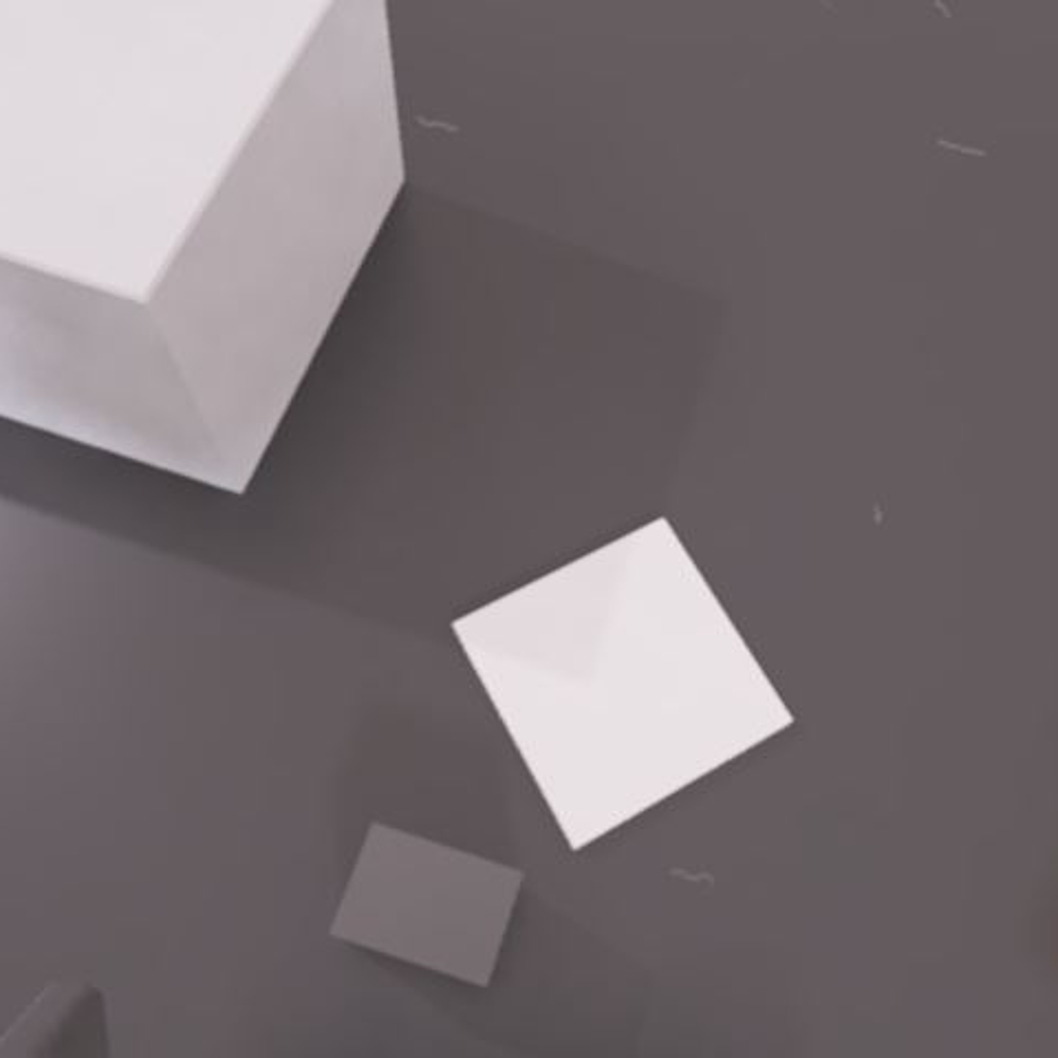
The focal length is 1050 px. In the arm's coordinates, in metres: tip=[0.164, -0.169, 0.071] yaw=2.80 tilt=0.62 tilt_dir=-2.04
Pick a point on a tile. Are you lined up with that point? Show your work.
Tile: at (620, 679)
Where the gripper would land if lowered straight down: (554, 1008)
Offset right in the image: about 0.014 m
Offset up in the image: about 0.064 m
Image right, in the arm's axes = (cos(yaw), sin(yaw)) = (cos(2.80), sin(2.80)) = (-0.942, 0.335)
Image up, in the arm's axes = (-sin(yaw), cos(yaw)) = (-0.335, -0.942)
Move = offset right * image right + offset up * image up = 0.014 * (-0.942, 0.335) + 0.064 * (-0.335, -0.942) = (-0.035, -0.056) m
Target = tip + move = (0.164, -0.169) + (-0.035, -0.056) = (0.129, -0.225) m
Length of the move = sqrt((-0.035)^2 + (-0.056)^2) = 0.066 m
Lined up (within 0.02 m)? 0.066 >= 0.02, so no
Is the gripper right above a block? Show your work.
Block: at (428, 904)
Where the gripper would land if lowered straight down: (554, 1008)
Offset right in the image: about -0.023 m
Offset up in the image: about 0.017 m
Image right, in the arm's axes = (cos(yaw), sin(yaw)) = (cos(2.80), sin(2.80)) = (-0.942, 0.335)
Image up, in the arm's axes = (-sin(yaw), cos(yaw)) = (-0.335, -0.942)
Move = offset right * image right + offset up * image up = -0.023 * (-0.942, 0.335) + 0.017 * (-0.335, -0.942) = (0.016, -0.024) m
Target = tip + move = (0.164, -0.169) + (0.016, -0.024) = (0.180, -0.193) m
Length of the move = sqrt(0.016^2 + (-0.024)^2) = 0.029 m
Lined up (within 0.02 m)? 0.029 >= 0.02, so no
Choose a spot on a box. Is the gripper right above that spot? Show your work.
Box: at (42, 199)
Where the gripper would land if lowered straight down: (554, 1008)
Offset right in the image: about -0.093 m
Offset up in the image: about 0.127 m
Image right, in the arm's axes = (cos(yaw), sin(yaw)) = (cos(2.80), sin(2.80)) = (-0.942, 0.335)
Image up, in the arm's axes = (-sin(yaw), cos(yaw)) = (-0.335, -0.942)
Move = offset right * image right + offset up * image up = -0.093 * (-0.942, 0.335) + 0.127 * (-0.335, -0.942) = (0.045, -0.151) m
Target = tip + move = (0.164, -0.169) + (0.045, -0.151) = (0.209, -0.320) m
Length of the move = sqrt(0.045^2 + (-0.151)^2) = 0.158 m
Lined up (within 0.02 m)? 0.158 >= 0.02, so no
